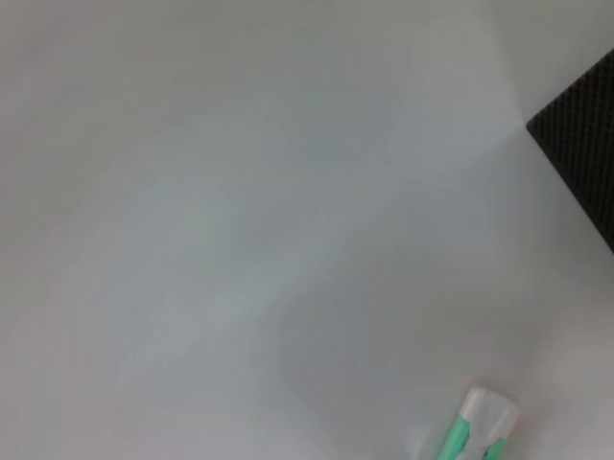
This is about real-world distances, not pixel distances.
The direct distance between point x=78, y=238 and point x=74, y=264 works out to 0.009 m.
From where the picture was taken, point x=74, y=264 is about 0.201 m away.
From the viewpoint of this photo, point x=461, y=342 is 0.191 m away.
The range from the camera to point x=78, y=238 is 0.202 m.
Seen from the camera, point x=52, y=116 lies at a depth of 0.205 m.
In this image, the depth of point x=103, y=68 is roughly 0.205 m.
